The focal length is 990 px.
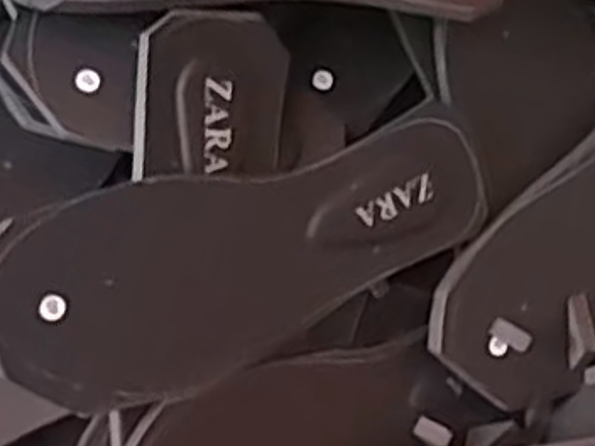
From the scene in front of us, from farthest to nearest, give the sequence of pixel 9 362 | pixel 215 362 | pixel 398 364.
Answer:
pixel 398 364
pixel 215 362
pixel 9 362

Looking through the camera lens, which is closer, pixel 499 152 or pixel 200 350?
pixel 200 350

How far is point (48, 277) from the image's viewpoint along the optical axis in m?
0.435

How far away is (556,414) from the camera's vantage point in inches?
21.40

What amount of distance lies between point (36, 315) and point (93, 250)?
3.7cm

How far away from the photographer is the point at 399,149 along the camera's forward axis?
50.7 centimetres

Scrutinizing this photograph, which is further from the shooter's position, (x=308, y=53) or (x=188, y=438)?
(x=308, y=53)

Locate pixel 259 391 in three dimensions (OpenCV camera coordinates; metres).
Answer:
(-0.019, 0.082, 0.484)

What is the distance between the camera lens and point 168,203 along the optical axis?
45.7 centimetres

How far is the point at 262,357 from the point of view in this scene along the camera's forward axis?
0.484 metres

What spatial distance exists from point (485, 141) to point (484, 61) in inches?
1.72

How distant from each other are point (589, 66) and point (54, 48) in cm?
29.6

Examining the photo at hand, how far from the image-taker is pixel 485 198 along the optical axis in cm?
53.1

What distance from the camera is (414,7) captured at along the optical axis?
0.478 m

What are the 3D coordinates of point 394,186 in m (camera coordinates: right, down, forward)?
(0.050, -0.019, 0.505)

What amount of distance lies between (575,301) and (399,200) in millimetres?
121

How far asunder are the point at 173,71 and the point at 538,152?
0.695ft

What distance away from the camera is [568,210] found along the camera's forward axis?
545mm

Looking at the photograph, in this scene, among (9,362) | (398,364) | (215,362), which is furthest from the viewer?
(398,364)

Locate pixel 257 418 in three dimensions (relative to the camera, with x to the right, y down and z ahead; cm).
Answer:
(-1.9, 9.5, 48.3)

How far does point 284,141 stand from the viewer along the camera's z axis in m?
0.518

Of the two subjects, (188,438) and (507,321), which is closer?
(188,438)
